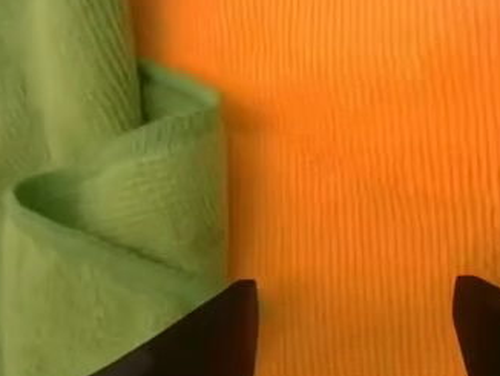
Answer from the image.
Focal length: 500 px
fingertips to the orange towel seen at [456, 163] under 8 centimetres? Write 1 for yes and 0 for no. 1
